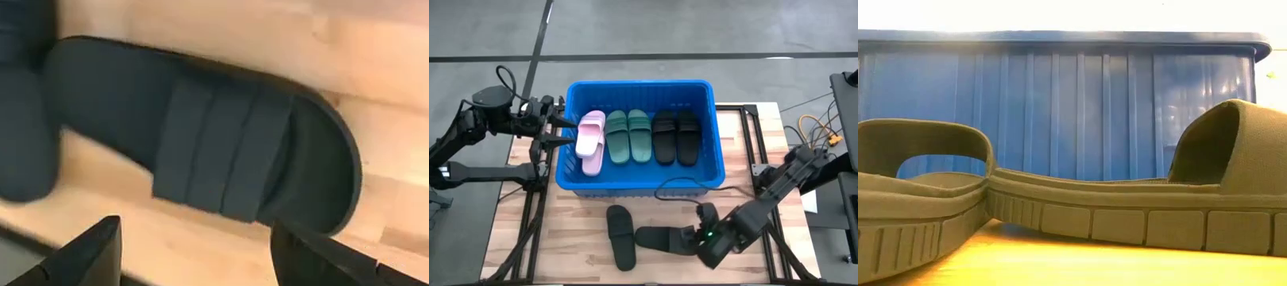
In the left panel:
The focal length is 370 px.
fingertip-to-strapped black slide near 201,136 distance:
117 mm
